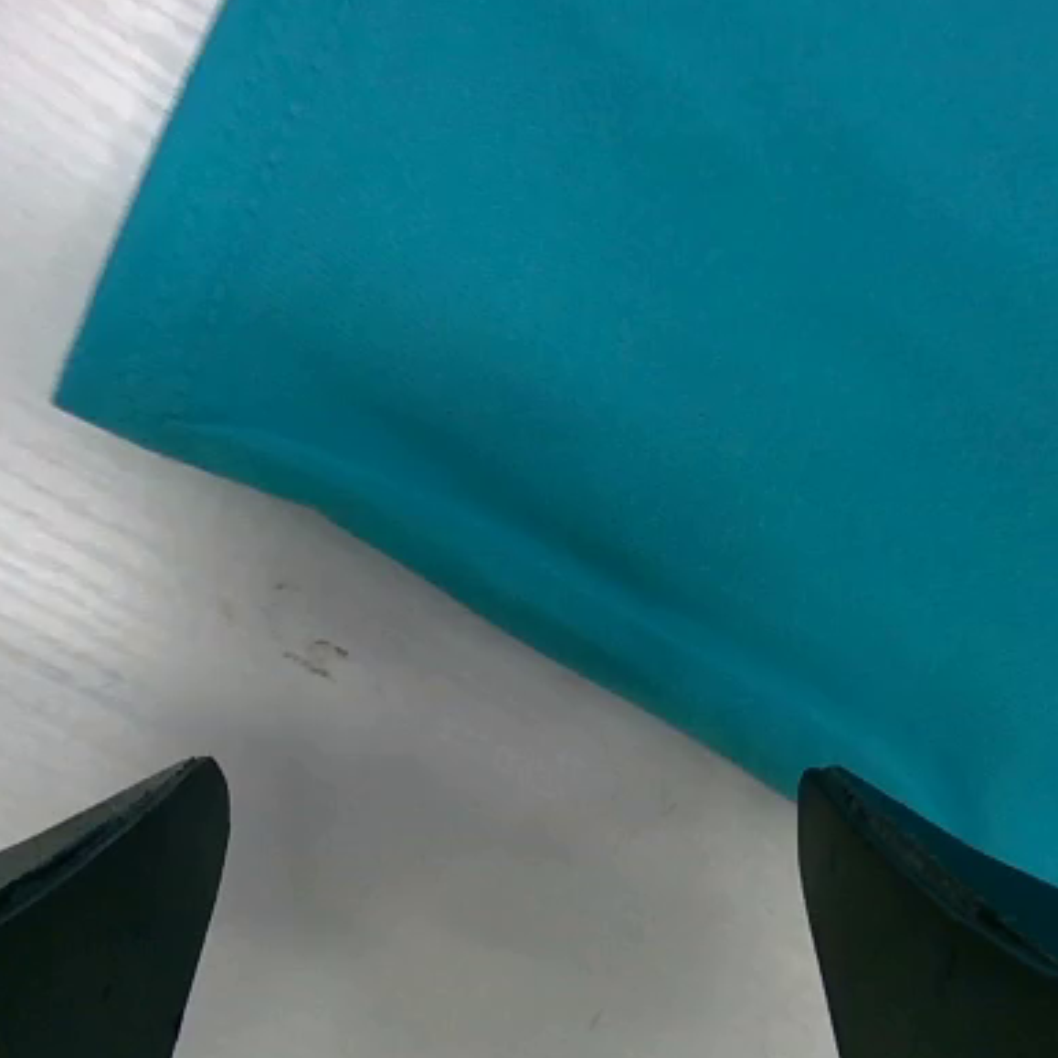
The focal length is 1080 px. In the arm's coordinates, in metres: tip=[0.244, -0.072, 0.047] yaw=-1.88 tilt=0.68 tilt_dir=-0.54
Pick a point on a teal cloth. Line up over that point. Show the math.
Teal cloth: pixel (914, 385)
Going straight down, the gripper lands at: (490, 722)
Gap right in the image ≈ 0.068 m
Gap up in the image ≈ 0.054 m
Image right, in the arm's axes = (cos(yaw), sin(yaw)) = (cos(-1.88), sin(-1.88)) = (-0.304, -0.953)
Image up, in the arm's axes = (-sin(yaw), cos(yaw)) = (0.953, -0.304)
Move = gap right × image right + gap up × image up = 0.068 × (-0.304, -0.953) + 0.054 × (0.953, -0.304) = (0.031, -0.081) m
New position = tip + move = (0.244, -0.072) + (0.031, -0.081) = (0.275, -0.153) m
Length of the move = √(0.031² + (-0.081)²) = 0.087 m
Lined up before moving (within 0.02 m)? 0.087 ≥ 0.02, so no
